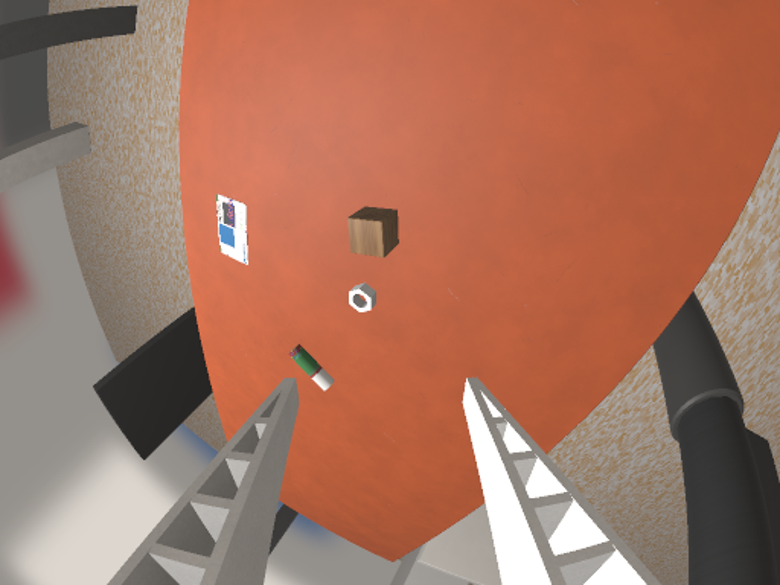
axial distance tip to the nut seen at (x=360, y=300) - 10.3 in
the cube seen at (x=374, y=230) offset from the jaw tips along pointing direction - 8.0 in
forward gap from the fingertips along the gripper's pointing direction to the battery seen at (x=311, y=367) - 11.9 in
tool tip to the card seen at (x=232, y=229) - 15.0 in
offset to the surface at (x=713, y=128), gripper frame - right 9.4 in / up 4.6 in / forward 4.1 in
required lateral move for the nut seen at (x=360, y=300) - left
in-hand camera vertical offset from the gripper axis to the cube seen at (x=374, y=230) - up 0.2 in
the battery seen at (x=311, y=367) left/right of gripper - left
